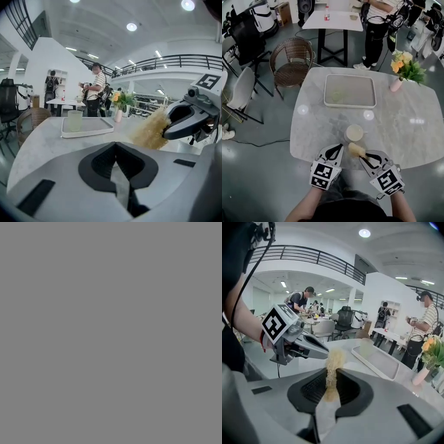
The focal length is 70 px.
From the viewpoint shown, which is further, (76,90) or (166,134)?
(76,90)

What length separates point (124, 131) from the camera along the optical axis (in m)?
0.462

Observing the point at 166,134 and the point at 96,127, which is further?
the point at 96,127

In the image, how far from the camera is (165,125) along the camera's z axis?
0.094 m

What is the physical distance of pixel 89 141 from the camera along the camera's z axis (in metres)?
0.288

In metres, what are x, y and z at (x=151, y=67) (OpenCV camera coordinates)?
(2.197, -2.405, 2.812)

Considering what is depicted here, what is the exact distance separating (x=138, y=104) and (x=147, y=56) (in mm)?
2918

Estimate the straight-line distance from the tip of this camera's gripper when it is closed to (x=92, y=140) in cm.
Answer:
23.5

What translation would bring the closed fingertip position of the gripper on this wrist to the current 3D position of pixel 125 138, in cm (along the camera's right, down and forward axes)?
(6.8, 11.3, 25.2)

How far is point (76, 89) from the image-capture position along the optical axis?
2.838 meters

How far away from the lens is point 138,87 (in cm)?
411.1

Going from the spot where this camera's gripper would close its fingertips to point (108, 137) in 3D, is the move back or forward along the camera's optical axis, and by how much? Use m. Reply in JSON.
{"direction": "forward", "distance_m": 0.245}

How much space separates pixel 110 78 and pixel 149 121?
5676mm

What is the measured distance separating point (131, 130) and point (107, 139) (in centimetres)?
25.4

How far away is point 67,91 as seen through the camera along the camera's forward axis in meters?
2.609

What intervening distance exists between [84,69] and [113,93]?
328.5 cm

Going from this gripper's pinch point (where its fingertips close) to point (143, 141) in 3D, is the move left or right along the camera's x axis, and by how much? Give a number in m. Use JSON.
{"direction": "right", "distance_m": 0.046}

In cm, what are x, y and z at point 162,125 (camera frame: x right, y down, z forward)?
(9.2, 2.7, 9.6)

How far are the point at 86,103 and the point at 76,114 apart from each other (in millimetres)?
1124

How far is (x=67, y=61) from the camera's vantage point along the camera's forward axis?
87.99 inches

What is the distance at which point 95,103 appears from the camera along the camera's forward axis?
51.25 inches

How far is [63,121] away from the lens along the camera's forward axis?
0.378 metres

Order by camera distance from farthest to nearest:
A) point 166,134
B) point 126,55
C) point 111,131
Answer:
point 126,55 → point 111,131 → point 166,134

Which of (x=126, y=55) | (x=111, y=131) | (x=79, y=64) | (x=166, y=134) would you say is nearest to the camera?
(x=166, y=134)

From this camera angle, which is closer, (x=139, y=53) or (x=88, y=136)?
(x=88, y=136)

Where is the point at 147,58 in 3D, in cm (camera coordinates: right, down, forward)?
(208.0, -309.8, 287.3)

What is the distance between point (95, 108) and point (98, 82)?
1.751 feet
